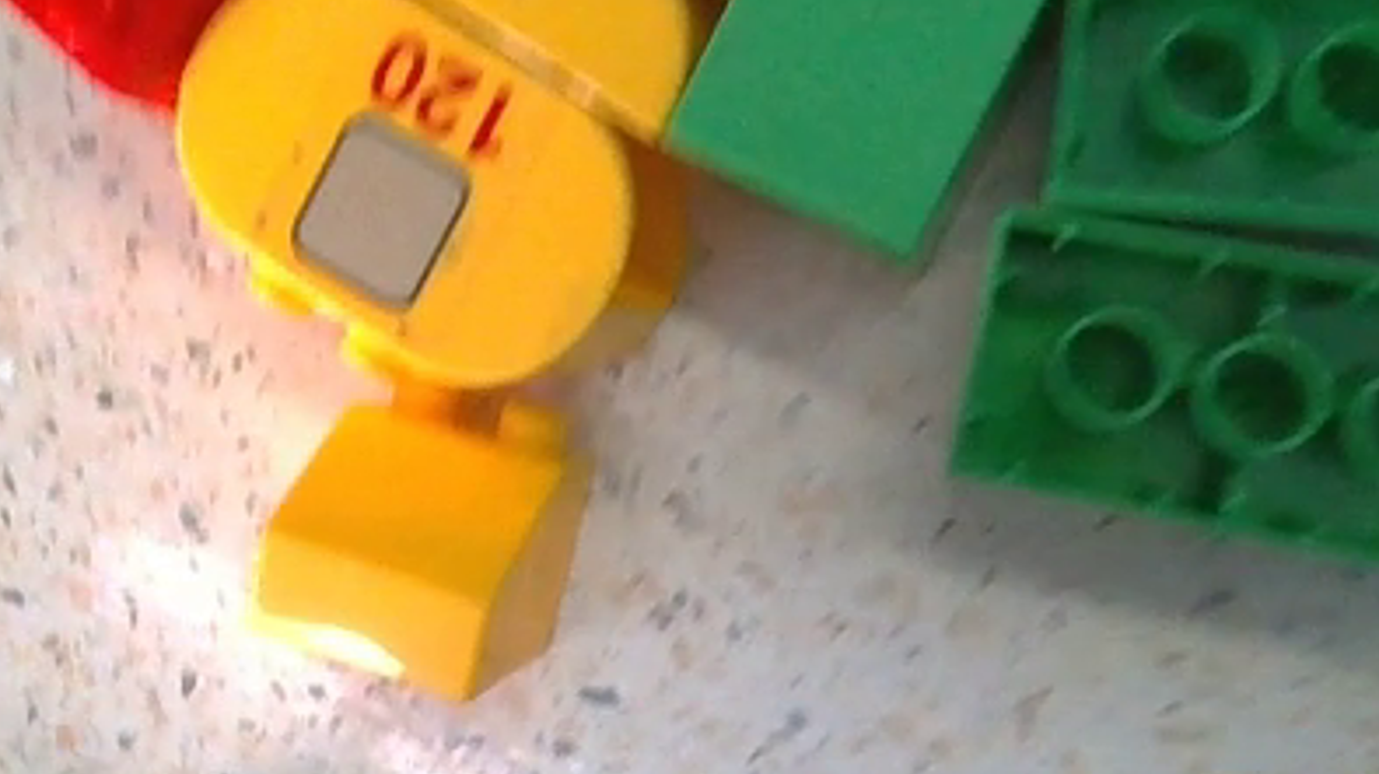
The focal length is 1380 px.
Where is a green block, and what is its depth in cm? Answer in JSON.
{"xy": [1265, 390], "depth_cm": 15.3}
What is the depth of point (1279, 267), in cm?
14.9
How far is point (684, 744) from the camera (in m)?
0.188
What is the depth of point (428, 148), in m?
0.165
